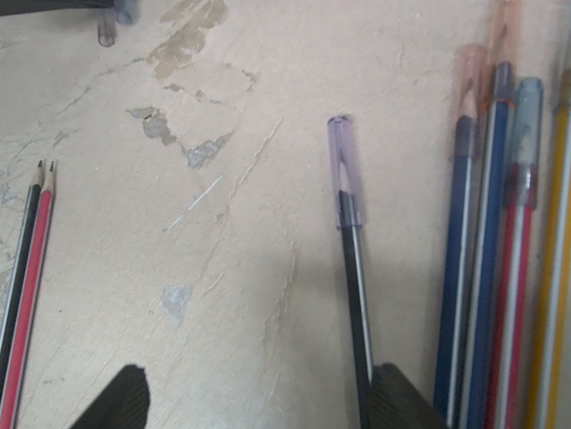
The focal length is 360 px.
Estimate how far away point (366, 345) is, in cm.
13.5
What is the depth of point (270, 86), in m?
0.189
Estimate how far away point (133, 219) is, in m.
0.195
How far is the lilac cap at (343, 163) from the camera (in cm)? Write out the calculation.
Physical span ≈ 4.6 cm
Edges: (338, 116), (351, 225)
Apparent span = √((351 − 338)² + (225 − 116)²) = 110 px
Depth = focal length × physical span / apparent span = 360 × 4.6 / 110 = 15.1 cm
